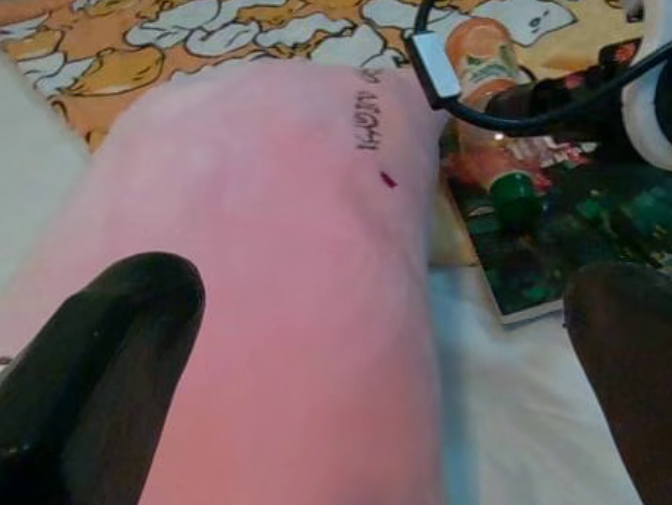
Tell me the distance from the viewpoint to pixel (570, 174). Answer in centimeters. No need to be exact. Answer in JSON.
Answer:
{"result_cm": 41}
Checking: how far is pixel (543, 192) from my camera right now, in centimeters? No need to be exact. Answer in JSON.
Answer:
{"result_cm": 41}
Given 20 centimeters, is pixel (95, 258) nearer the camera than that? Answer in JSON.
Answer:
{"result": false}
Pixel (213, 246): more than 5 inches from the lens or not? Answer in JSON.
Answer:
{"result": true}
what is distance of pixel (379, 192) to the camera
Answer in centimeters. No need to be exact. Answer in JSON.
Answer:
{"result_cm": 28}
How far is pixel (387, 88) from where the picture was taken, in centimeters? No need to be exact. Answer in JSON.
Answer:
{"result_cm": 34}
